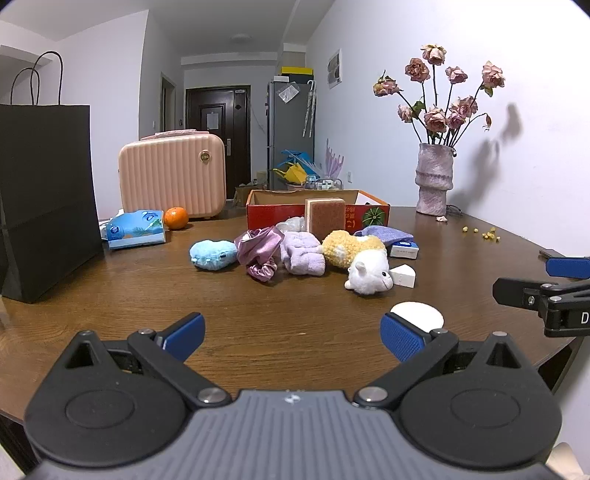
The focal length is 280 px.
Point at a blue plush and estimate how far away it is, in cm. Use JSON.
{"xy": [213, 255], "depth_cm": 42.7}
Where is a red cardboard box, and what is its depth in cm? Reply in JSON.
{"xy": [372, 216], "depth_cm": 61.9}
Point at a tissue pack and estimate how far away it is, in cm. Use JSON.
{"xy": [135, 229], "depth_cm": 52.0}
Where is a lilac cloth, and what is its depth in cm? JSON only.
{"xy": [302, 253], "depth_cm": 42.3}
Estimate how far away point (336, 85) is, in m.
2.265
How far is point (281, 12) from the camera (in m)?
2.439
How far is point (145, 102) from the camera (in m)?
2.447
